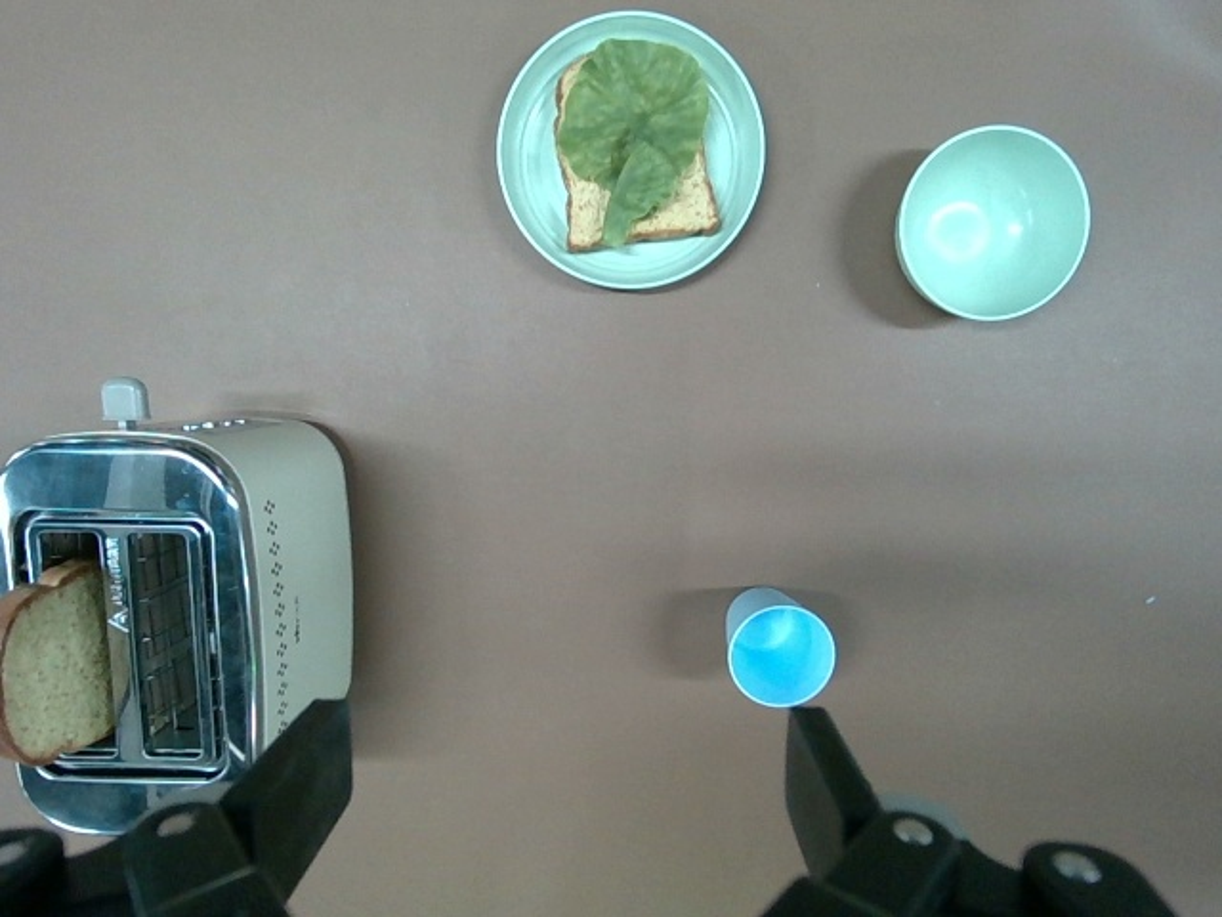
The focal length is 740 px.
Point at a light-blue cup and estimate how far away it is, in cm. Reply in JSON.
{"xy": [778, 644], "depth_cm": 58.7}
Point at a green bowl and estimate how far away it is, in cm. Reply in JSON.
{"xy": [995, 211], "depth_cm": 55.8}
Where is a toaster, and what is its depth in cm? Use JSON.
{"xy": [210, 520], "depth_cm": 42.8}
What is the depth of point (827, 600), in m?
0.612
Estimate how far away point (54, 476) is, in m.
0.424
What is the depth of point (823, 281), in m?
0.579
